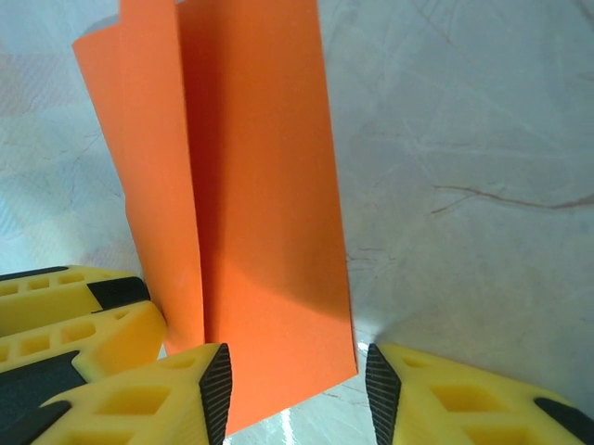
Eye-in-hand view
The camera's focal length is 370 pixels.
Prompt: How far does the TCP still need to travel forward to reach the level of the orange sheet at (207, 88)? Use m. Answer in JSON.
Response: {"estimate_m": 0.027}

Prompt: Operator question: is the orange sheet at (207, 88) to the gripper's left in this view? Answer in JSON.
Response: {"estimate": true}

